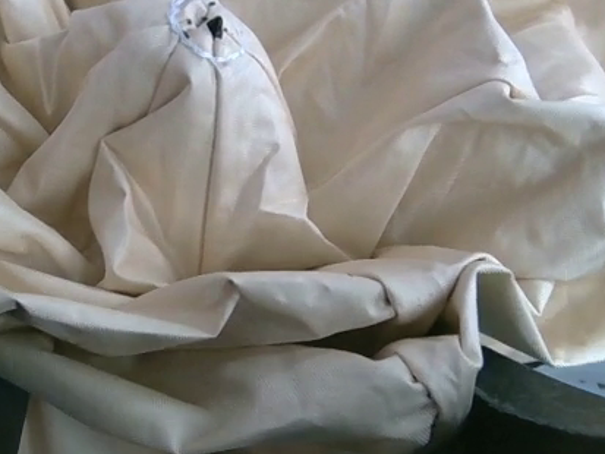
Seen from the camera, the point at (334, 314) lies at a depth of 9.3 cm.
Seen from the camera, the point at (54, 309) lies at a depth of 8.3 cm.
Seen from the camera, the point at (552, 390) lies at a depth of 8.7 cm.
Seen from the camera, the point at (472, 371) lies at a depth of 8.8 cm.
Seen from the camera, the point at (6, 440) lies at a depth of 11.3 cm.
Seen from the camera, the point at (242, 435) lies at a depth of 8.4 cm.
